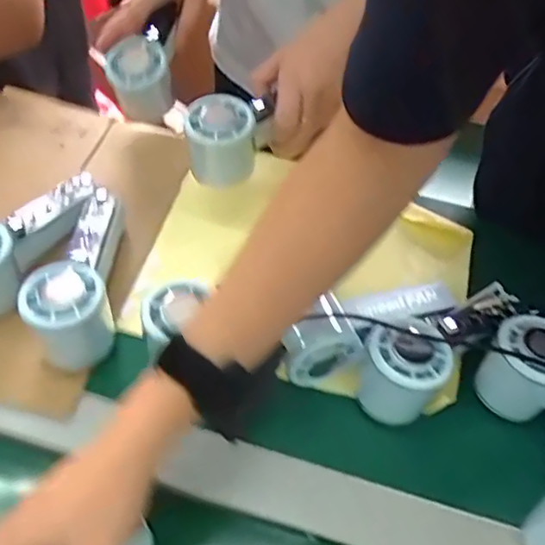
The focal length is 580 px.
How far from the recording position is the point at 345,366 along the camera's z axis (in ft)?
1.397

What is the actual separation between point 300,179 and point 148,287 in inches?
7.63

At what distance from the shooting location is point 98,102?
3.628 feet

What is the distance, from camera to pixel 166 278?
1.575ft

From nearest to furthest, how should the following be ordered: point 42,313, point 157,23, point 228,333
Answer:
point 228,333 → point 42,313 → point 157,23

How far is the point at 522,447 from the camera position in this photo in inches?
16.22

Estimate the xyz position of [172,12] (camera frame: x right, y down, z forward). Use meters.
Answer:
(-0.098, -0.257, 0.568)

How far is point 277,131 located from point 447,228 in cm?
17.8

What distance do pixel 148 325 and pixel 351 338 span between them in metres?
0.141

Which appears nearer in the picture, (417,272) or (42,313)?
(42,313)

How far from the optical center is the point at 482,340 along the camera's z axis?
1.399 ft

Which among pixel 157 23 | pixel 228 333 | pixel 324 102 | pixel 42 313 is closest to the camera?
pixel 228 333

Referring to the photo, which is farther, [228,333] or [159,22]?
[159,22]

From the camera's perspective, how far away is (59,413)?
421mm

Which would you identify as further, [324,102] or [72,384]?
[324,102]

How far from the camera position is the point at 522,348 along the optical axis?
1.301 feet

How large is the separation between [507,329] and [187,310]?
0.225m

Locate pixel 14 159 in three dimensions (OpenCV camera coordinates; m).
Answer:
(-0.264, -0.116, 0.588)

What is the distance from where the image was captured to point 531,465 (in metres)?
0.402

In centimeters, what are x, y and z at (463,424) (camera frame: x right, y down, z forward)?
(14.2, 11.3, 42.8)

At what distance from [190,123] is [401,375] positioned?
258mm

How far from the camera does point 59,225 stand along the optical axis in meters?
0.481

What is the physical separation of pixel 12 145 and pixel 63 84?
49.7 centimetres
